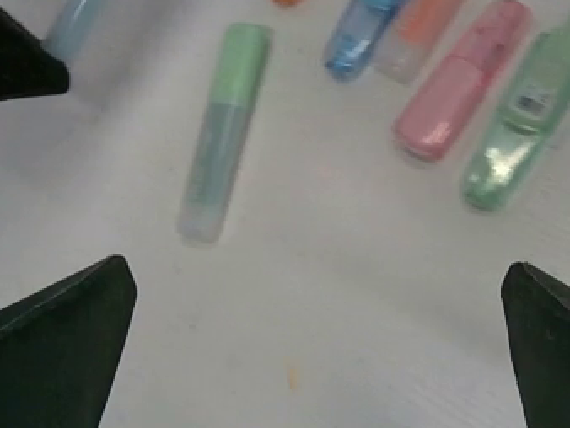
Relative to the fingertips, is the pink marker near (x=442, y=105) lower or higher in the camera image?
In the camera image, the pink marker near (x=442, y=105) appears higher than the fingertips.
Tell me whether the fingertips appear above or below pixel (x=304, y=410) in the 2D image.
In the 2D image, the fingertips are above pixel (x=304, y=410).
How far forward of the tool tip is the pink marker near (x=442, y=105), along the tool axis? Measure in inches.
6 in or so.
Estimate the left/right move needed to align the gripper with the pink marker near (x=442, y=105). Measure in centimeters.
About 5 cm right.
